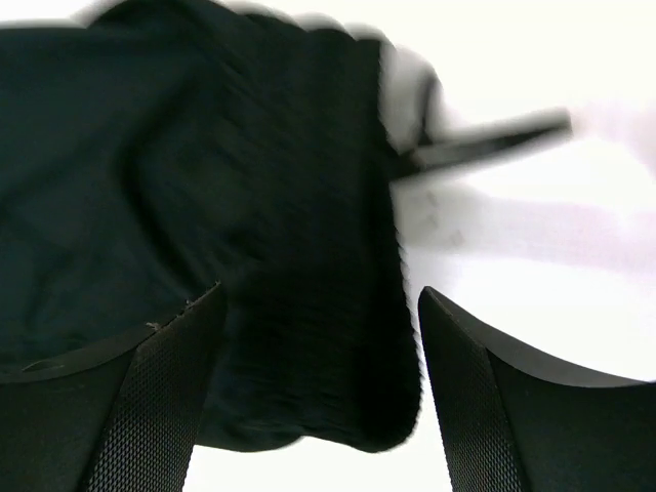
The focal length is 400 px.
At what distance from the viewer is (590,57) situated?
0.509 ft

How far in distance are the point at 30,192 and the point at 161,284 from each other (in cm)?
9.3

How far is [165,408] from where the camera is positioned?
0.098 metres

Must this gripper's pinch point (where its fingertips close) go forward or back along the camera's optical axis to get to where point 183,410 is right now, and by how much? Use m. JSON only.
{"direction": "back", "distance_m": 0.039}

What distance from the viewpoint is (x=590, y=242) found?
171mm

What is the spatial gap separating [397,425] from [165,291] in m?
0.133

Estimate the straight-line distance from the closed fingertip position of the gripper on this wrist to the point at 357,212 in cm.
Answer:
4.0

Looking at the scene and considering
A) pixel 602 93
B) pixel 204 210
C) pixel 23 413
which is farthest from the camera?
pixel 204 210

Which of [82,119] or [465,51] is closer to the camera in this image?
[465,51]

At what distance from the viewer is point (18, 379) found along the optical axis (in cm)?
6.4

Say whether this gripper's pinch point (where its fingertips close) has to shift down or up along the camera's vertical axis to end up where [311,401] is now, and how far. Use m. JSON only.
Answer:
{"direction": "down", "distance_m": 0.047}

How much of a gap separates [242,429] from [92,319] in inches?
4.34

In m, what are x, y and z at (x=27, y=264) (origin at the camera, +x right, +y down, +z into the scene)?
(-0.179, 0.013, 0.230)

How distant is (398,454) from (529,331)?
9.8 centimetres

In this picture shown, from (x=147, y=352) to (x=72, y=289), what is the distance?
0.173 meters

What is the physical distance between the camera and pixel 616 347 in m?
0.180

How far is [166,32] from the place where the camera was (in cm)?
18.5

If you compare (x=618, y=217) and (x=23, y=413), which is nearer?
(x=23, y=413)

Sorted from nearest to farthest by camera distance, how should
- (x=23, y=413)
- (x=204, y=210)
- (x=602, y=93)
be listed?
(x=23, y=413) < (x=602, y=93) < (x=204, y=210)

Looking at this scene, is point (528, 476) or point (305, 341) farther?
point (305, 341)

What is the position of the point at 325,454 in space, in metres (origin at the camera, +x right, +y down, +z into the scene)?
(-0.007, 0.119, 0.225)

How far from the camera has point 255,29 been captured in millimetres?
173

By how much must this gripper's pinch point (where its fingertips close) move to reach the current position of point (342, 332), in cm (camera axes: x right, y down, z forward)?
(0.8, 1.8, 1.7)

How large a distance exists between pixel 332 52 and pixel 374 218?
0.232 feet

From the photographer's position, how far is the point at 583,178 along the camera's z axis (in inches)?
6.52

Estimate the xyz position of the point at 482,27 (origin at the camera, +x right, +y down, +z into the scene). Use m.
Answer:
(0.058, -0.087, 0.160)

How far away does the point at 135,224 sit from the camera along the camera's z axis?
206mm
